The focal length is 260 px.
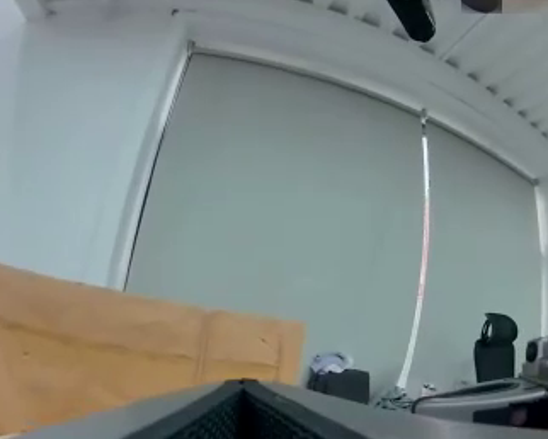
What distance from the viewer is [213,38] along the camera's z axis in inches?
58.56

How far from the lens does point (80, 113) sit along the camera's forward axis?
3.431ft

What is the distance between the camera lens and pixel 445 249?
1.64 metres

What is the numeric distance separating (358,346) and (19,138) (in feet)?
6.99

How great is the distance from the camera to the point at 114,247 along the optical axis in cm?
94.0

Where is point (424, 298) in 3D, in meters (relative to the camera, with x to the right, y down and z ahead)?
(0.978, 0.477, 1.513)

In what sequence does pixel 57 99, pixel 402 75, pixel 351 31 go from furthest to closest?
1. pixel 402 75
2. pixel 351 31
3. pixel 57 99

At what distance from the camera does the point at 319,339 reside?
4.128 feet

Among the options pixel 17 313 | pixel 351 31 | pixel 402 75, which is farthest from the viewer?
pixel 402 75

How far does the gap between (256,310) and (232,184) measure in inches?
25.91

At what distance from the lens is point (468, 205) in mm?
1792

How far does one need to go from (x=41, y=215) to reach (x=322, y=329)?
1.48 m

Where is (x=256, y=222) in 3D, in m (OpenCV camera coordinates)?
(-0.090, 0.012, 1.318)

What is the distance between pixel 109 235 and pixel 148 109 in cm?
64.2

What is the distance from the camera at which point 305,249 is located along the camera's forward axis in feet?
4.44

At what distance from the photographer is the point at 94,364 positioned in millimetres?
740

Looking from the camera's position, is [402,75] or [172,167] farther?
[402,75]

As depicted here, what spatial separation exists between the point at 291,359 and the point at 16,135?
1.74 meters

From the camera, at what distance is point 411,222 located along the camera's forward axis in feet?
5.21

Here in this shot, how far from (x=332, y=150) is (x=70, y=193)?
4.629 feet

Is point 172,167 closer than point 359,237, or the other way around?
point 172,167

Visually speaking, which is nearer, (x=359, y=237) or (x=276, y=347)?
(x=276, y=347)

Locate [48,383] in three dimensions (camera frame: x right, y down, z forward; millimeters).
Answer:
(-884, 633, 652)
